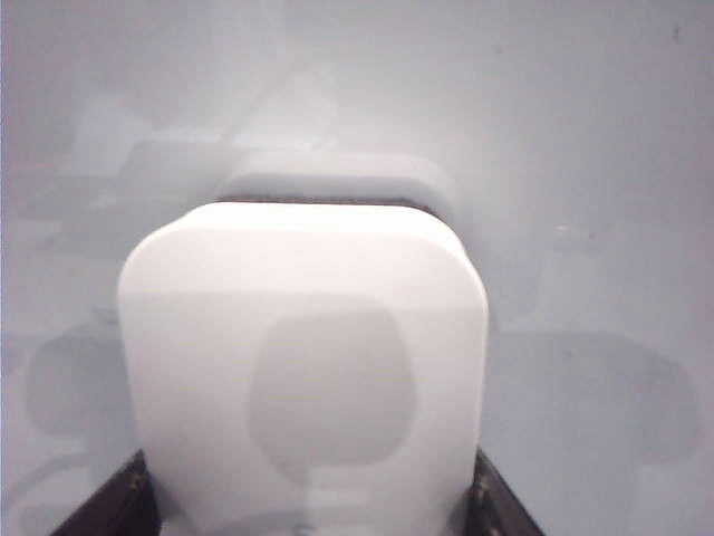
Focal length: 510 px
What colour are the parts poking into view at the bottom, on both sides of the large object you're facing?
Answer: Black or very dark
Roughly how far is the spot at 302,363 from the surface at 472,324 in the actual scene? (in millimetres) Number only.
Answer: 26
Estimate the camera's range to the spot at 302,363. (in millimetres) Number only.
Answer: 77
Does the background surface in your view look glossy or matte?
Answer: Glossy, with faint reflections
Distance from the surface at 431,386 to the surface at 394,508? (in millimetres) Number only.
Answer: 27
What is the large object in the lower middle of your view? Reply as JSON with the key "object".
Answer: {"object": "white block with rounded corners"}
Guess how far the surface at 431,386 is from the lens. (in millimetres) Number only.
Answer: 79
